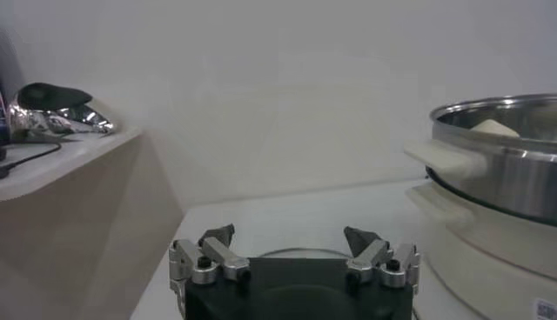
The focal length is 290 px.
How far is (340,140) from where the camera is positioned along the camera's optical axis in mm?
667

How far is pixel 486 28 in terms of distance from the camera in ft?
1.951

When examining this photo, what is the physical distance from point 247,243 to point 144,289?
0.445 meters

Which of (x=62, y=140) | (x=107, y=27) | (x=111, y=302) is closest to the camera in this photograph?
(x=62, y=140)

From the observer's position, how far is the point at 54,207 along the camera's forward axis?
69.1 centimetres

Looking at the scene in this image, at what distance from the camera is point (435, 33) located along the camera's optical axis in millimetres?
598

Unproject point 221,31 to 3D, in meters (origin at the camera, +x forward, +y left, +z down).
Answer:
(0.586, 0.120, -0.266)

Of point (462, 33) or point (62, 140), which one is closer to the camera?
point (62, 140)

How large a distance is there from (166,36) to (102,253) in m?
0.565

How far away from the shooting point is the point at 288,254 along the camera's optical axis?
1.589 feet

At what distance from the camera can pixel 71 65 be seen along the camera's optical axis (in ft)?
1.949

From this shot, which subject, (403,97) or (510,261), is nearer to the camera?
(510,261)

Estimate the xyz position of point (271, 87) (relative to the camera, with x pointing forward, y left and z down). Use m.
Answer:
(0.624, 0.017, -0.160)

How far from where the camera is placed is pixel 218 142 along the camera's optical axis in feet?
2.163

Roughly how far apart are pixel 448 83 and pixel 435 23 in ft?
0.436

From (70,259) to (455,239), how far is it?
869 mm

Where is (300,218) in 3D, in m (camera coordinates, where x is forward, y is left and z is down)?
(0.585, -0.042, 0.117)

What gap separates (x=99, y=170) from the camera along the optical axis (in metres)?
0.667

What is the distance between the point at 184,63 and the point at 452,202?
54.8 centimetres

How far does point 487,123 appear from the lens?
399 mm

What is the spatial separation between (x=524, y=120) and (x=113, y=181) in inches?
32.06

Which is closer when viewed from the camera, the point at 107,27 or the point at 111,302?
the point at 107,27

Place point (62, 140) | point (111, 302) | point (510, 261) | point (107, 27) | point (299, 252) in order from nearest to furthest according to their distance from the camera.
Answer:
1. point (510, 261)
2. point (299, 252)
3. point (62, 140)
4. point (107, 27)
5. point (111, 302)
